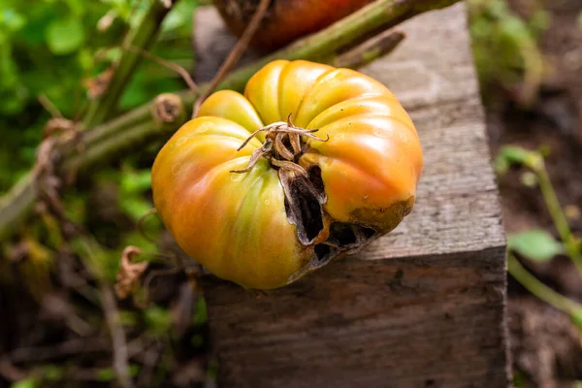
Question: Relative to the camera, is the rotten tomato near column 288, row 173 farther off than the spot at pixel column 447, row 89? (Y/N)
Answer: N

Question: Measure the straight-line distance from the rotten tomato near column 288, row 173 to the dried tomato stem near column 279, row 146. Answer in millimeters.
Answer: ~9 mm

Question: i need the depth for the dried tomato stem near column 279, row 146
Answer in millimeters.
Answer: ~295 mm

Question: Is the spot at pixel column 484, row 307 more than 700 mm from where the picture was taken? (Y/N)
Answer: N

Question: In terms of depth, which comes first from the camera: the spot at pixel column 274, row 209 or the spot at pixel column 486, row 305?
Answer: the spot at pixel column 274, row 209

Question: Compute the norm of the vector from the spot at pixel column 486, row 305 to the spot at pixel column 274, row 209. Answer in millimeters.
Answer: ~115 mm

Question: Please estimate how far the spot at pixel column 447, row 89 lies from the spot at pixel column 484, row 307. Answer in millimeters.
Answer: ~102 mm

